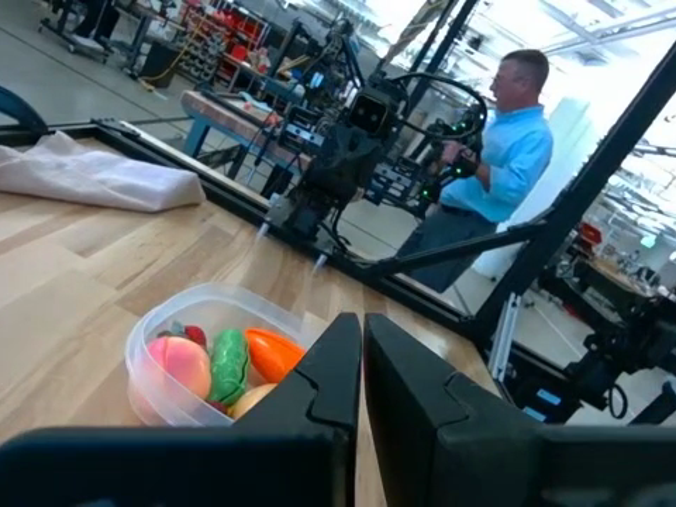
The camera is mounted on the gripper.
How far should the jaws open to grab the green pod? 2.6 cm
